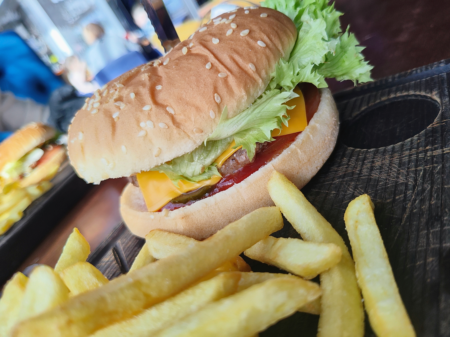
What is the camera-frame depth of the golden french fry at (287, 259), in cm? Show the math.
Edges: (245, 250), (336, 263)
True size across the view ≈ 2.8 cm
Size in the image = √((336 - 245)² + (263 - 250)²) = 92 px
Focal length ≈ 320 px
Distance from the camera = focal length × true size / size in the image = 320 × 2.8 / 92 = 9.7 cm
